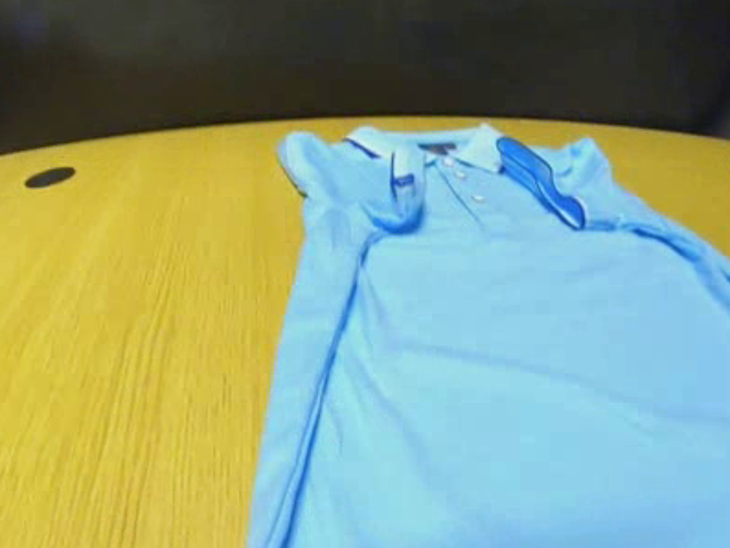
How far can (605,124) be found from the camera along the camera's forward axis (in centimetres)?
71.4

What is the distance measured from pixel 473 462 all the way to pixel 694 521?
10.0 cm

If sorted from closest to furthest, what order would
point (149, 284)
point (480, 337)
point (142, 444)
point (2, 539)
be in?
point (2, 539)
point (142, 444)
point (480, 337)
point (149, 284)

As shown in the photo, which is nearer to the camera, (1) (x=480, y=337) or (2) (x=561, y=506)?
(2) (x=561, y=506)

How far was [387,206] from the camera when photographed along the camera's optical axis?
404mm

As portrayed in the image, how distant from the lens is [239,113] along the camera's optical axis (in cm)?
64.4

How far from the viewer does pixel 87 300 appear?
0.321m

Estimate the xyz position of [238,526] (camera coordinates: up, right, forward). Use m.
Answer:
(-0.105, -0.045, 0.193)

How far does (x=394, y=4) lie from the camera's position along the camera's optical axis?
59.5cm

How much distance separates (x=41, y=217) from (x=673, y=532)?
48.9 centimetres

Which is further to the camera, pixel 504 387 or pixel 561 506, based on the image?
pixel 504 387

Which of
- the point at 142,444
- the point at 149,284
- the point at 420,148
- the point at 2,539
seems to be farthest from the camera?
the point at 420,148

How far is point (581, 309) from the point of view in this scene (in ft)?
1.047

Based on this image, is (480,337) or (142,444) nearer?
(142,444)

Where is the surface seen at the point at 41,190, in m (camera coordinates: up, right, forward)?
(0.100, -0.297, 0.489)

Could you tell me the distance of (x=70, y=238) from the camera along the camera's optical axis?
39.8 centimetres

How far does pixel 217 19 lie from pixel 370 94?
0.647 feet

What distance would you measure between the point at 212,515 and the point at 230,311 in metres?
0.143

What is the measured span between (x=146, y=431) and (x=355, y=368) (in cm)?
10.1

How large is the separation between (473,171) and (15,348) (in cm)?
38.9

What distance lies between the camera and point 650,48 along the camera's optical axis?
25.81 inches

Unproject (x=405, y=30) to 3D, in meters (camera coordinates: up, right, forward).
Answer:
(0.315, 0.054, 0.616)

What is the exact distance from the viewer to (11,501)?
0.621 feet
